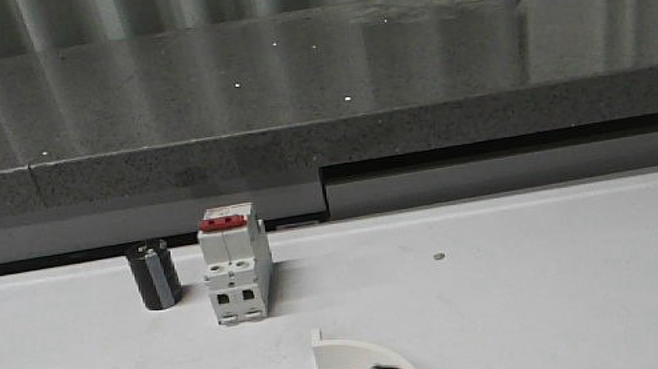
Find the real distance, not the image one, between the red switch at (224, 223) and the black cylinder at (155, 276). Around 0.076 metres, point to point.
